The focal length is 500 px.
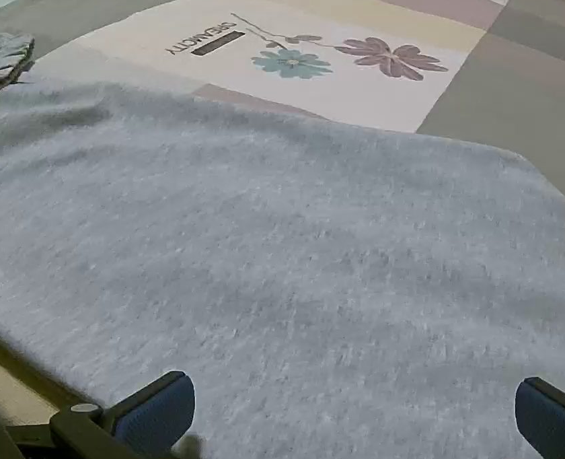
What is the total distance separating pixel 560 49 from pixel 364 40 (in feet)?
1.068

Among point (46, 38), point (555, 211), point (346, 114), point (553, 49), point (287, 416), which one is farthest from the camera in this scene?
point (553, 49)

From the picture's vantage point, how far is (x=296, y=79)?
1.366 feet

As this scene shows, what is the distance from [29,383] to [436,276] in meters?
0.199

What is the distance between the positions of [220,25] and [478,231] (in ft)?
1.190

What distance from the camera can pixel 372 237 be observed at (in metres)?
0.262

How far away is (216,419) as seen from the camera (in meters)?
0.179

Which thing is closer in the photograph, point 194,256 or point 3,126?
point 194,256

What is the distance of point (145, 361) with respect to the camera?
0.644ft

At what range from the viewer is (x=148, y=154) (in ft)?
0.996

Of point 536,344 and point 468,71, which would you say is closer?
point 536,344

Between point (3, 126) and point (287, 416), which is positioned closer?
point (287, 416)

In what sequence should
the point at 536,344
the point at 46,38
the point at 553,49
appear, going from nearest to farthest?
the point at 536,344
the point at 46,38
the point at 553,49

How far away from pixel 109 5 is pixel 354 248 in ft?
1.547

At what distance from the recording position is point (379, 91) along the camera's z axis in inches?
16.35

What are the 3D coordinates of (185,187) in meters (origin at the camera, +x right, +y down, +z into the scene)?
(-0.056, -0.024, 0.282)

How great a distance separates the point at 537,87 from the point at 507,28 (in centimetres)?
21.8

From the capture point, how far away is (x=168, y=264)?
238 millimetres

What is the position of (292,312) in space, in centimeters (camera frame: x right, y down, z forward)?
(0.4, 3.7, 22.2)

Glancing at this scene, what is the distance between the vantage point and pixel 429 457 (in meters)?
0.168

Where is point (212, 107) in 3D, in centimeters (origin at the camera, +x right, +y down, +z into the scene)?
(-4.9, -8.3, 33.4)

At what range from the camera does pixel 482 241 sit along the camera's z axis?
0.264 meters

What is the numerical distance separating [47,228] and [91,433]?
0.196 m
